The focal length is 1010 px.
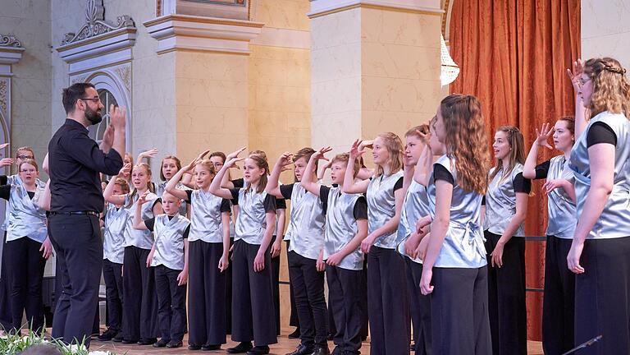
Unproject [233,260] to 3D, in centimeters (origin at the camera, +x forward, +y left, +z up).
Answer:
(807, 65, -67)

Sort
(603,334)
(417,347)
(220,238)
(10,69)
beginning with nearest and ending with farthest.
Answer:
(603,334) → (417,347) → (220,238) → (10,69)

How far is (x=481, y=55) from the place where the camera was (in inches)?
411

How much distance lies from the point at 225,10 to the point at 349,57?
3.03 metres

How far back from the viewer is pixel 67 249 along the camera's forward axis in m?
5.72

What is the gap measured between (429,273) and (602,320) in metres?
0.78

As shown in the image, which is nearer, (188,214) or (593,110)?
(593,110)

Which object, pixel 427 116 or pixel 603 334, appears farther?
pixel 427 116

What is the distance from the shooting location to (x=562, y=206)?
5895 millimetres

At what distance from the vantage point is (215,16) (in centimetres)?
1103

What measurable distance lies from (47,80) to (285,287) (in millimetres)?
4942

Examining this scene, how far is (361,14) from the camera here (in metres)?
8.37

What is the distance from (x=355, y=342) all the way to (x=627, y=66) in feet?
8.49

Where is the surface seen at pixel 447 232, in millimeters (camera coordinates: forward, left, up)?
(4574, -601, -251)

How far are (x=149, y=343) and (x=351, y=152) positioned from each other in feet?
9.94

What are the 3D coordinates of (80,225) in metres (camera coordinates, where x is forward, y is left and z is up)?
(5.71, 1.33, -0.27)

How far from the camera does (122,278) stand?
29.3ft

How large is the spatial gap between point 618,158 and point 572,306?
5.60 feet

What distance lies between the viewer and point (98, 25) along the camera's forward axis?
12.6 meters

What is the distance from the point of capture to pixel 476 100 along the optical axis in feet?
15.0

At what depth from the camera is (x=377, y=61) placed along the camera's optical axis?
8.45 metres

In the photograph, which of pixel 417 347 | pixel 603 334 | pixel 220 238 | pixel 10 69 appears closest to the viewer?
pixel 603 334

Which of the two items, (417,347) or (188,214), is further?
(188,214)
